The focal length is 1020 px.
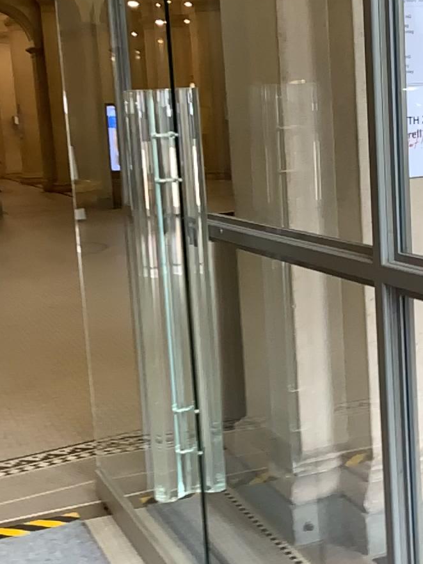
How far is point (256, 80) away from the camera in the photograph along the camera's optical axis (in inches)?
139

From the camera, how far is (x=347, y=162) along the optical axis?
10.7ft

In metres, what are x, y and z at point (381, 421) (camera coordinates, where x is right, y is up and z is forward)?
(0.32, -0.26, 1.88)

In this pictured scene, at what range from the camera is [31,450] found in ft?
15.2

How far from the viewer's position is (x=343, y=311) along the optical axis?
346 cm

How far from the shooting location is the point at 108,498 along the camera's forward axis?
4.05m

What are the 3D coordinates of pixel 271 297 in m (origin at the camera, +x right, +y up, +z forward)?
(0.21, -0.05, 3.49)

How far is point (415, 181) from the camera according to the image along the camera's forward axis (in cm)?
330

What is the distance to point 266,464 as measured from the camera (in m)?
3.72

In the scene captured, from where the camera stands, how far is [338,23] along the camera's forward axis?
325 cm

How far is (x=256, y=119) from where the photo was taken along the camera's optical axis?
357 centimetres

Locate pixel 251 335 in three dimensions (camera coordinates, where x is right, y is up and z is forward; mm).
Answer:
(151, -198, 3781)
